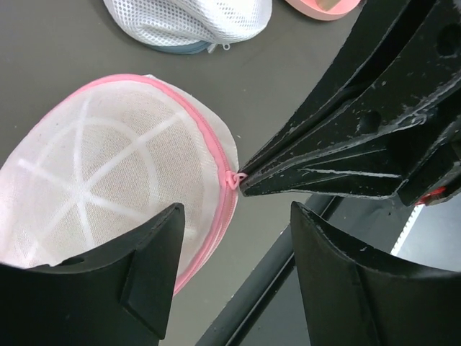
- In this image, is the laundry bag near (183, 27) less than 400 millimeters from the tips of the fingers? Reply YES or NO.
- YES
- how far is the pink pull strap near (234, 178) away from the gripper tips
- 0.017 meters
